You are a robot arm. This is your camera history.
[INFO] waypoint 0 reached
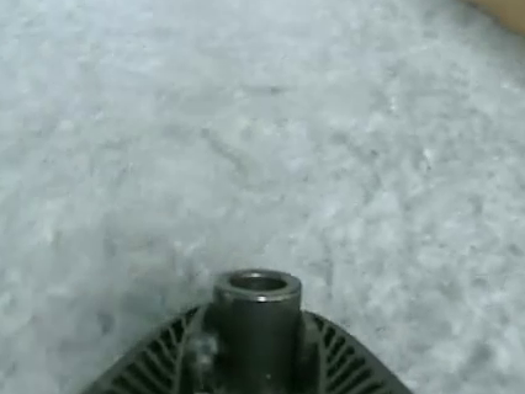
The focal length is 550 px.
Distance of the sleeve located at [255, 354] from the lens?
10.5 cm
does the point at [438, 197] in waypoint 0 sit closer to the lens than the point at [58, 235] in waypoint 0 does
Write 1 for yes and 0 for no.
1
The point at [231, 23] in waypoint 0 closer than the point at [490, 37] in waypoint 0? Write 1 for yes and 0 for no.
0
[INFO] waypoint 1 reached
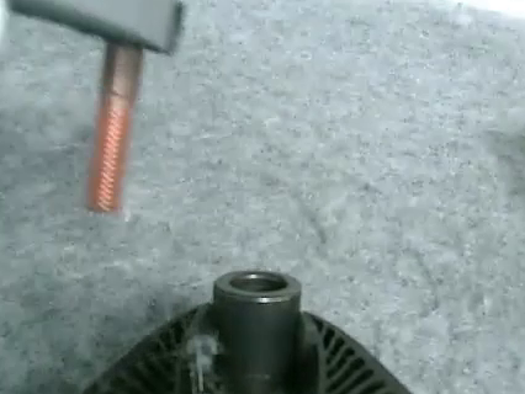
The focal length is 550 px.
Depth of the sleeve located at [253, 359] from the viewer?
10.6 cm
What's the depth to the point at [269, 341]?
10.5 cm
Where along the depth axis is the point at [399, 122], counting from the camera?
27.2 cm
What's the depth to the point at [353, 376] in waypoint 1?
9.7 cm
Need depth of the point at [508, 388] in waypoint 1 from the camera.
16.7 cm
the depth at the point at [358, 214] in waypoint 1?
22.1 cm
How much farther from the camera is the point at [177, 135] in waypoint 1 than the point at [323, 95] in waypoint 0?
4.8 cm
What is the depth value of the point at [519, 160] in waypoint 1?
25.4 cm
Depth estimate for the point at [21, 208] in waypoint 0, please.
22.2 cm
